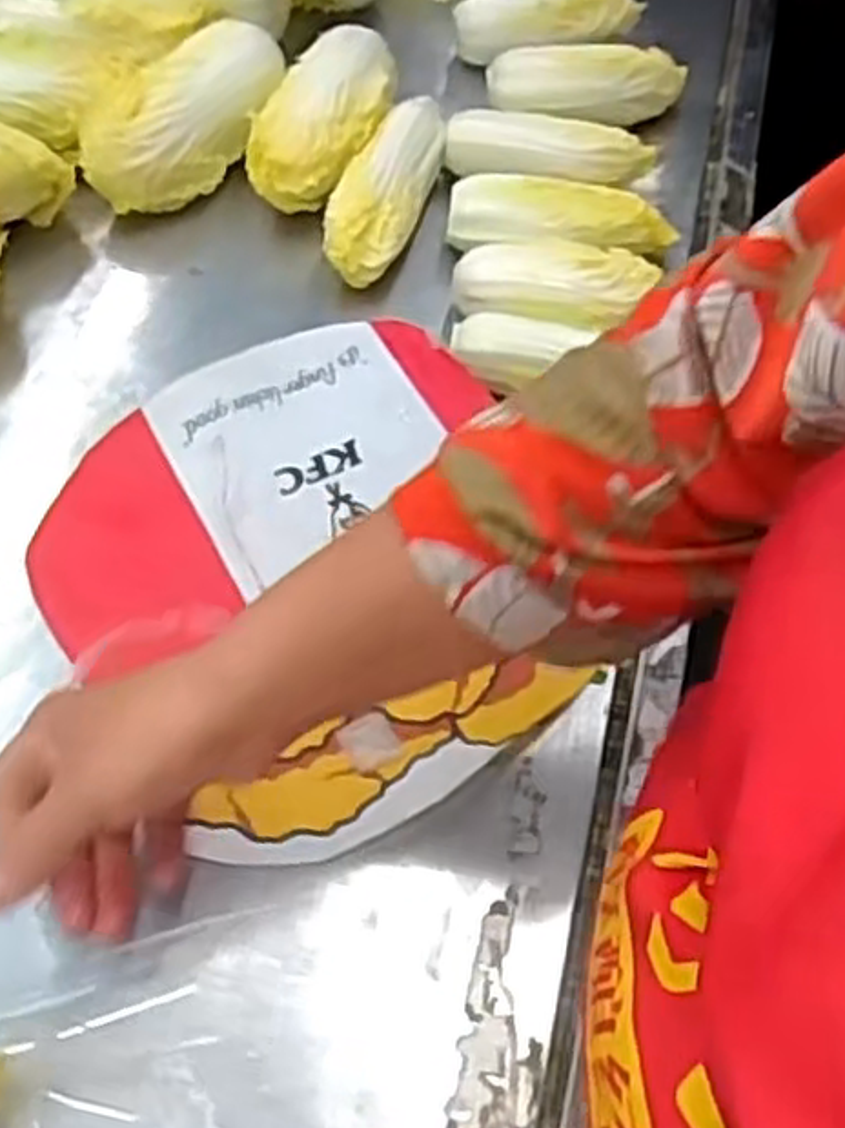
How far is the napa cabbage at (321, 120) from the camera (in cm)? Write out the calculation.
Edge pixels: (378, 32), (264, 201)
Physical size ~ 12.2 cm
Size in the image = sqrt((378 - 264)**2 + (201 - 32)**2) = 204 px
Focal length ~ 1150 px
Depth = focal length * physical size / size in the image = 1150 * 12.2 / 204 = 68.8 cm
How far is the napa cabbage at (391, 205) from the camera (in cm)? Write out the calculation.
Edge pixels: (434, 100), (343, 283)
Physical size ~ 11.8 cm
Size in the image = sqrt((434 - 343)**2 + (283 - 100)**2) = 204 px
Depth = focal length * physical size / size in the image = 1150 * 11.8 / 204 = 66.5 cm
